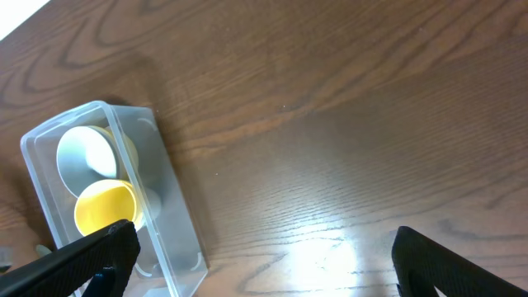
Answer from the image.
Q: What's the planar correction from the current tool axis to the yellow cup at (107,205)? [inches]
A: left by 8.3in; down by 6.0in
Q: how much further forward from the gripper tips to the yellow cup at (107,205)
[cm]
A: 22.5cm
